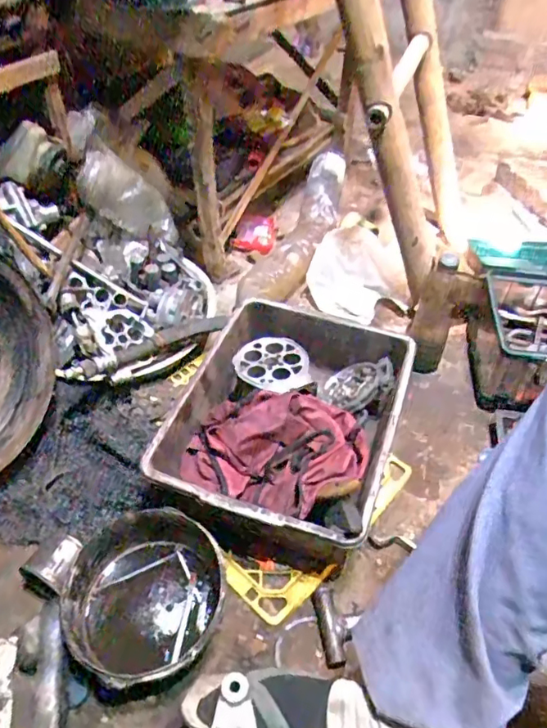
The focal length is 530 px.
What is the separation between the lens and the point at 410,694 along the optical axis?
448 millimetres

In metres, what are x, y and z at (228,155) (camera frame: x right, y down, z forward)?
(-0.086, -0.392, 1.002)

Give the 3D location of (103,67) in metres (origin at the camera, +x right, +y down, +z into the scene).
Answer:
(-0.271, -0.474, 0.850)

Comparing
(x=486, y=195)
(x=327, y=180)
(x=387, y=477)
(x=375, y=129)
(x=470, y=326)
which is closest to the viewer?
(x=387, y=477)

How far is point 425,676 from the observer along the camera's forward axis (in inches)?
17.69

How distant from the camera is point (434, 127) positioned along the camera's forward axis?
3.718ft

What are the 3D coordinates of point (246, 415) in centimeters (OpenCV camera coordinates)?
(-4.0, 7.4, 77.1)

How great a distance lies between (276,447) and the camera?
0.767 metres

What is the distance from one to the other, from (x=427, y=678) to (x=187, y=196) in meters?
0.862

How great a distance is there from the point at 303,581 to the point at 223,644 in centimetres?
13.0

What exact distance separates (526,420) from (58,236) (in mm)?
881

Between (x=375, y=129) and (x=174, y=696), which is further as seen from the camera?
(x=375, y=129)

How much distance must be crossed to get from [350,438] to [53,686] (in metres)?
0.456

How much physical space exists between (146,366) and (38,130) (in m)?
0.442

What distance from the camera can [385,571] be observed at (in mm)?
726

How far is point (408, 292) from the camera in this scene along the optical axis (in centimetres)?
107.1

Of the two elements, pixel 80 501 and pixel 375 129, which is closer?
pixel 80 501

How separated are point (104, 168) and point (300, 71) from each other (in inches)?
20.52

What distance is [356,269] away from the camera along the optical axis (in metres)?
1.060

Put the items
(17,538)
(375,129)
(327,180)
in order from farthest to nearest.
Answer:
(327,180) > (375,129) > (17,538)

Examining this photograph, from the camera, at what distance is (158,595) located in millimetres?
687

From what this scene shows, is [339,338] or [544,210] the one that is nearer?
[339,338]

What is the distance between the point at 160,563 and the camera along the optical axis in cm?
71.1
